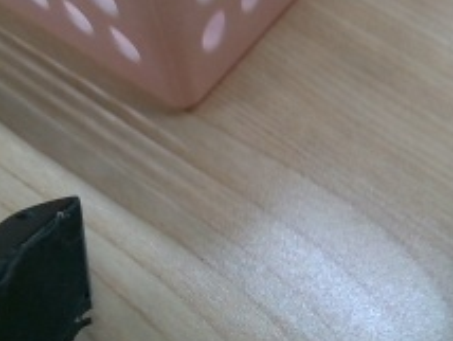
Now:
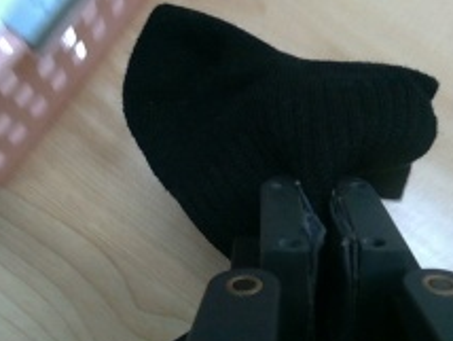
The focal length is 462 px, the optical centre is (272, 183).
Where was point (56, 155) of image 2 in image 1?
[285, 68]
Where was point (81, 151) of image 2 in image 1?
[328, 63]
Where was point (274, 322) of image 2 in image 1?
on the gripper
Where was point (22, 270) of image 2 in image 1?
[225, 260]
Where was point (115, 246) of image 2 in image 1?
[407, 221]
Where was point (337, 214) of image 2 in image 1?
on the gripper
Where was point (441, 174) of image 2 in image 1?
out of view
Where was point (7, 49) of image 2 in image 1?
out of view
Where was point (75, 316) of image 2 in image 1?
out of view
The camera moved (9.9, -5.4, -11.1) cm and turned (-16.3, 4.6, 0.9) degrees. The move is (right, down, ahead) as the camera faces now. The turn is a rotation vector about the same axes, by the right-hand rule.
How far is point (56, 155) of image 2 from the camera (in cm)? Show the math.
Same point in image 1: (285, 68)
Lens distortion: small
Without the rotation = (285, 68) rotated by (16.3, -4.6, -0.9) degrees = (244, -87)
Shift in y = -87 - 155 = -242 px
Pixels from centre = -87 - 183 = -270 px
Depth = (focal length · move down - pixels from centre · move ahead) / shift = (462 · (-5.4) - (-270) · (-11.1)) / (-242) = (-2494.8 - 2997) / (-242) = -5491.8 / (-242) = 22.7 cm
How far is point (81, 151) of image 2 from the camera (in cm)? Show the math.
Same point in image 1: (328, 63)
Lens distortion: small
Without the rotation = (328, 63) rotated by (16.3, -4.6, -0.9) degrees = (292, -92)
Shift in y = -92 - 151 = -243 px
Pixels from centre = -92 - 183 = -275 px
Depth = (focal length · move down - pixels from centre · move ahead) / shift = (462 · (-5.4) - (-275) · (-11.1)) / (-243) = (-2494.8 - 3052.5) / (-243) = -5547.3 / (-243) = 22.8 cm
